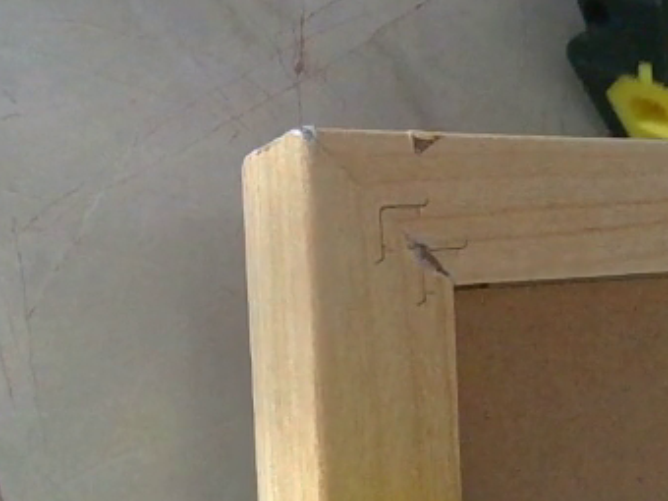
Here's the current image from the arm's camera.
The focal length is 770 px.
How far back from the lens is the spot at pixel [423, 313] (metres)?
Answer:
0.099 m
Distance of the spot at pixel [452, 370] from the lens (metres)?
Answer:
0.101 m
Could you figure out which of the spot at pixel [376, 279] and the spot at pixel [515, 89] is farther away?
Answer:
the spot at pixel [515, 89]
